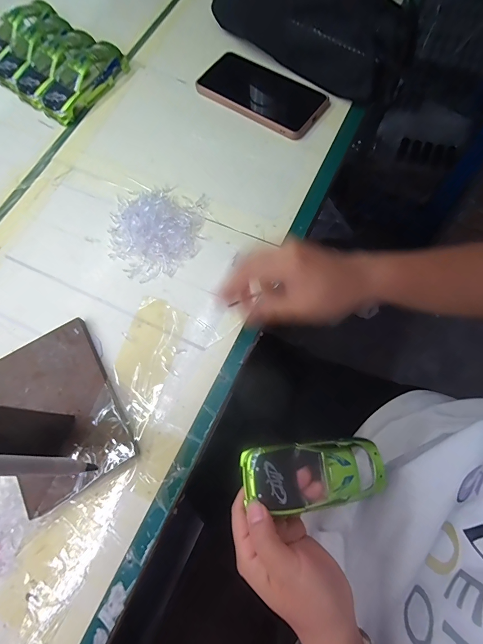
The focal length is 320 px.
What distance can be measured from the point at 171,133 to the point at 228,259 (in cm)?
19.5

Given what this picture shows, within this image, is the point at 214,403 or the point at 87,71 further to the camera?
the point at 87,71

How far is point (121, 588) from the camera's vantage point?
0.263m

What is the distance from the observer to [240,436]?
52.2 cm

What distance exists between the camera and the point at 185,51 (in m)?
0.449

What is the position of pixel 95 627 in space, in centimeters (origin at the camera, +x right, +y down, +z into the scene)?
(-11.5, 23.9, 25.4)

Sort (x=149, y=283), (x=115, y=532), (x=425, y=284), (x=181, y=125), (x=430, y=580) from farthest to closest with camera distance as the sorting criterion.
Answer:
(x=181, y=125), (x=149, y=283), (x=425, y=284), (x=115, y=532), (x=430, y=580)

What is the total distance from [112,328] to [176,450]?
139mm

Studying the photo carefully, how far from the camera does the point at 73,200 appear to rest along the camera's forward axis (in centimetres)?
38.6

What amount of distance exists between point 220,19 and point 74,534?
24.76 inches

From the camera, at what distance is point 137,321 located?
1.097ft

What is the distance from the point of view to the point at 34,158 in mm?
409

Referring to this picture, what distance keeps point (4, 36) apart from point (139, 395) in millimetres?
543

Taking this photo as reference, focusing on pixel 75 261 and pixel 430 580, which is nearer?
pixel 430 580

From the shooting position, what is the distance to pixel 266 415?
53.6 cm

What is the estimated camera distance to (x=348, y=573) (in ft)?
1.101

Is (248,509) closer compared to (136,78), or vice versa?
(248,509)

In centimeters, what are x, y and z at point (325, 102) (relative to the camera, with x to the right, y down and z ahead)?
(10.4, -27.1, 40.2)

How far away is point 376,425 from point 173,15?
63.8 cm

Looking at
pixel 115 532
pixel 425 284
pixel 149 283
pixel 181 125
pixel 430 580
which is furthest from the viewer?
pixel 181 125

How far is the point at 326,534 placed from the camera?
384 millimetres

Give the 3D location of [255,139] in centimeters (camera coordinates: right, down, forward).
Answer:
(1.7, -22.3, 39.5)
